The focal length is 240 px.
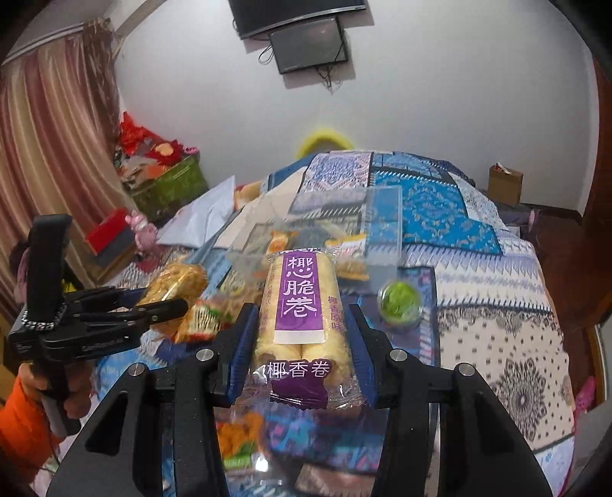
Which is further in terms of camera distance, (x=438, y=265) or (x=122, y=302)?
(x=438, y=265)

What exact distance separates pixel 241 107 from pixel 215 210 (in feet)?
2.741

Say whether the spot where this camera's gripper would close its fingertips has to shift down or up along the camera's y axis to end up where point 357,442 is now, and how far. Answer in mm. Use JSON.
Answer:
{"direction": "down", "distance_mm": 135}

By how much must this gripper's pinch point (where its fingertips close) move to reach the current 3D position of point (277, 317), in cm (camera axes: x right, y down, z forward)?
(-1.1, -0.8, -2.6)

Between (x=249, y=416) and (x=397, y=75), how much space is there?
4.742ft

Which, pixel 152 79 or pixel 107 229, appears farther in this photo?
pixel 152 79

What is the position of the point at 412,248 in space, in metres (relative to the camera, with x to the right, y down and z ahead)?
(0.176, -0.008, 0.339)

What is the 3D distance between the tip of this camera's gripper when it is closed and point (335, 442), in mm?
146

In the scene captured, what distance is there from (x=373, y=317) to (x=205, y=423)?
0.261 meters

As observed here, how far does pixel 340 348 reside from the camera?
91mm

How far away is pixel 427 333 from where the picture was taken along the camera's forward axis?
23.6 cm

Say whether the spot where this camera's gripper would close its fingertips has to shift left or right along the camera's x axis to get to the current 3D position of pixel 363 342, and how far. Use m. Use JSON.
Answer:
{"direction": "right", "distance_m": 0.024}

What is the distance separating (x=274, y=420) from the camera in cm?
19.7

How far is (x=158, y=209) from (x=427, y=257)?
168.6 centimetres

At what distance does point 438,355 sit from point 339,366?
19.1 cm

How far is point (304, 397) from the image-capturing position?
0.084 meters

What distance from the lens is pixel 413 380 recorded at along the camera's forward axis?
0.204 ft

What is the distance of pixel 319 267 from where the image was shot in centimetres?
13.2

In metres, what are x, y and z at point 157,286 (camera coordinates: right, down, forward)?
(-0.137, 0.031, 0.197)

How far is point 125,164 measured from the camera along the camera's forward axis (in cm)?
142.5

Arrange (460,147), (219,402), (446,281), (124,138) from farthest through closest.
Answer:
(124,138), (460,147), (446,281), (219,402)

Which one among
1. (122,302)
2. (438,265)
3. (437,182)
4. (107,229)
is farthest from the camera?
(107,229)

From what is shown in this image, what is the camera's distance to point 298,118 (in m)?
1.260

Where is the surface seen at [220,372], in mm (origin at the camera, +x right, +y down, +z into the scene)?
(-27, 41, 72)

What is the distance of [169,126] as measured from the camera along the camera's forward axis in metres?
1.480

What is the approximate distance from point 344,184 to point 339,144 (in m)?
0.923

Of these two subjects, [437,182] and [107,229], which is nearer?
[437,182]
